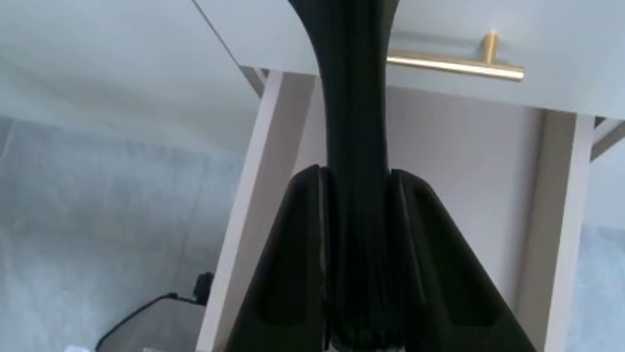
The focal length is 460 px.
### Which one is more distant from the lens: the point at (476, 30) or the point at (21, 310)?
The point at (21, 310)

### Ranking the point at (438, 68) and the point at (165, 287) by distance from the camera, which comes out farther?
The point at (165, 287)

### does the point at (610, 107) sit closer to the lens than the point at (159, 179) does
Yes

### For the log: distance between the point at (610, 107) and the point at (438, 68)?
About 0.147 m

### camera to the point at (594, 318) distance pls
About 0.876 m

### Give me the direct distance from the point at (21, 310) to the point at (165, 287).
About 0.394 m

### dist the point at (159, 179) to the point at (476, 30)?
About 0.985 m

